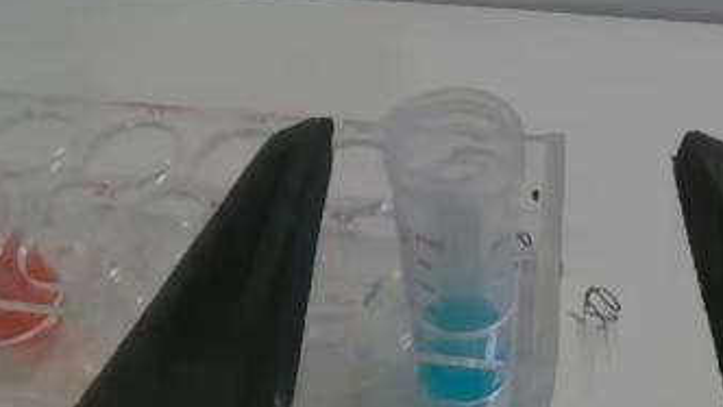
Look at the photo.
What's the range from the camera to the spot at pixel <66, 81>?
15 inches
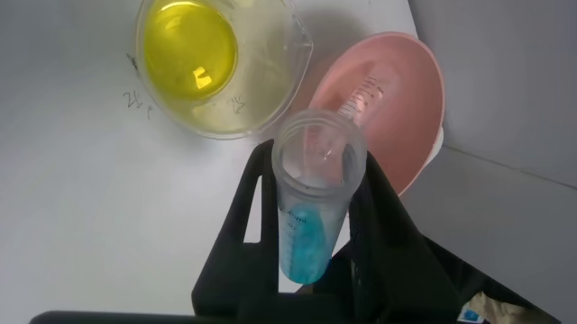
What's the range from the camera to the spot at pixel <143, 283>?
11 inches
